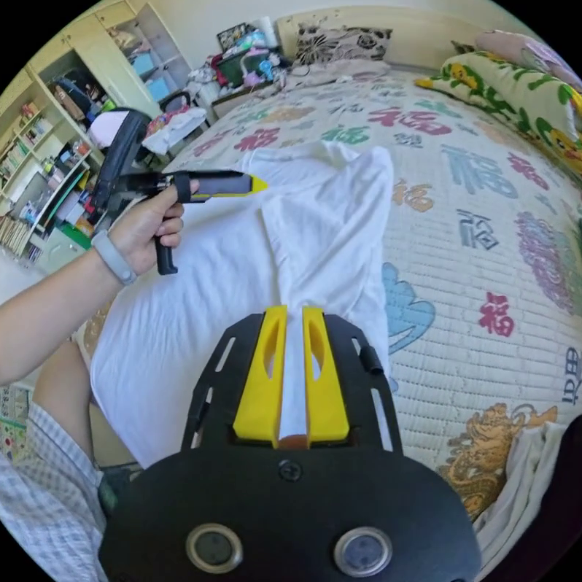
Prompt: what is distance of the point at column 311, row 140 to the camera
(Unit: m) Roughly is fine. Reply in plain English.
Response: The point at column 311, row 140 lies at roughly 0.40 m from the camera.

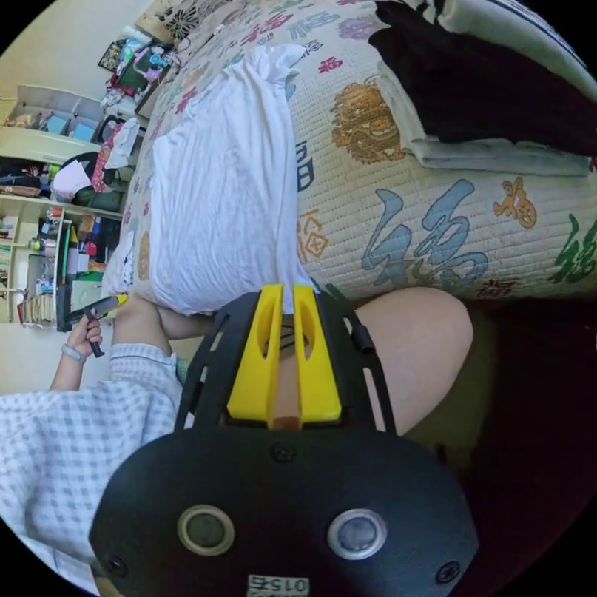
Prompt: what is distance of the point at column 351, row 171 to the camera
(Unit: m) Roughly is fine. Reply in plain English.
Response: The point at column 351, row 171 lies at roughly 0.23 m from the camera.

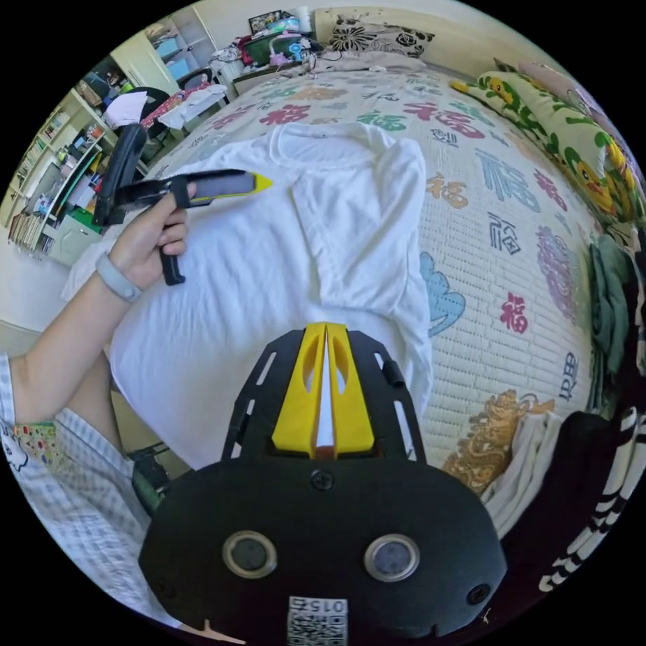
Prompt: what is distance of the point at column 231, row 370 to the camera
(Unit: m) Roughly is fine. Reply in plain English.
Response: The point at column 231, row 370 lies at roughly 0.21 m from the camera.

